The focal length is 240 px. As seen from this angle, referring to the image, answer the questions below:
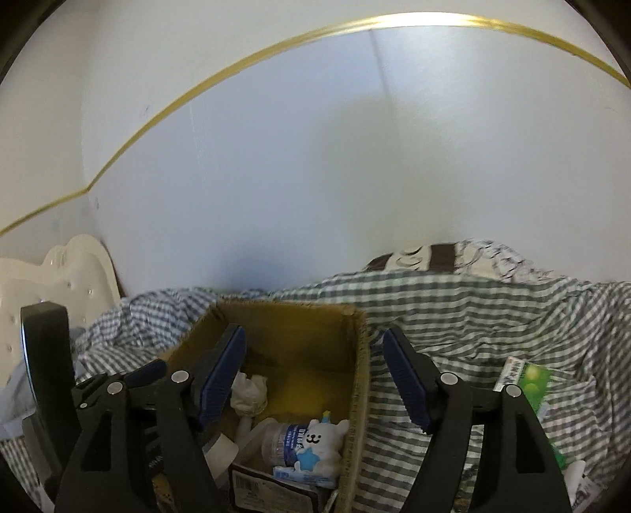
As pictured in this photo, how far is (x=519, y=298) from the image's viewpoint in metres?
0.247

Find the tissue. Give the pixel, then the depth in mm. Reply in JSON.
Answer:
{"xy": [249, 395], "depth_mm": 300}

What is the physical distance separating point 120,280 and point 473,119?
4.553ft

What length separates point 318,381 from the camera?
355mm

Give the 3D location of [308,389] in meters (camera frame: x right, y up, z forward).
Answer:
(-0.011, -0.195, 0.344)

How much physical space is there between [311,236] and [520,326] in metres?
0.385

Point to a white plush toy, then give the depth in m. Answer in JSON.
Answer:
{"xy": [320, 442], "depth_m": 0.193}

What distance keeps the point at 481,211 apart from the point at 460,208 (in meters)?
0.036

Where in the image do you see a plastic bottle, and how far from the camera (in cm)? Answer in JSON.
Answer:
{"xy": [284, 438], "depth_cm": 23.1}

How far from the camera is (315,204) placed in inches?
15.80

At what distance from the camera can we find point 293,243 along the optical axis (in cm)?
45.0

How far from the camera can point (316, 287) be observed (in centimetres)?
37.5

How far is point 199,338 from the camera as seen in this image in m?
0.302

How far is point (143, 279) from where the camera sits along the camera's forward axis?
0.781 m

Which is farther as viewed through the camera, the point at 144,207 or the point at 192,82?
the point at 144,207

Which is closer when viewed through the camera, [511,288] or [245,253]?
[511,288]

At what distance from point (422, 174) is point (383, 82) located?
152 mm

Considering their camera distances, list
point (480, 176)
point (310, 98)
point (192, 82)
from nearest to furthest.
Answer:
1. point (480, 176)
2. point (310, 98)
3. point (192, 82)

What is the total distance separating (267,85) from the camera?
1.089ft

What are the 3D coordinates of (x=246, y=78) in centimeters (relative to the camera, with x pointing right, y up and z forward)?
(-12.5, 33.7, 33.5)

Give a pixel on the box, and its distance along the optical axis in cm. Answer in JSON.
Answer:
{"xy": [292, 306], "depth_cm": 30.7}
